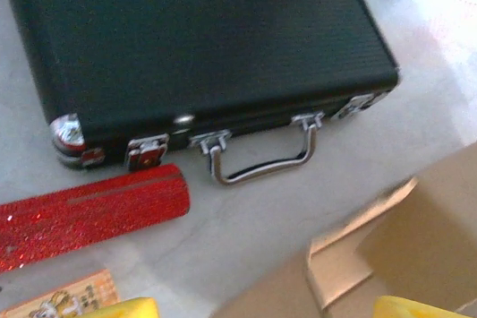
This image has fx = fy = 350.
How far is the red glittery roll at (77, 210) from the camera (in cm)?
20.9
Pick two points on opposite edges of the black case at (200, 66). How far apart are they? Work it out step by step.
Real size ≈ 28.8 cm
Opposite edges: (31, 66), (396, 66)
Size in the image = 396 − 31 = 365 px
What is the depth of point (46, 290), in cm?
21.8
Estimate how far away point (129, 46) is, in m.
0.223
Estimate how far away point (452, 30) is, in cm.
51.9
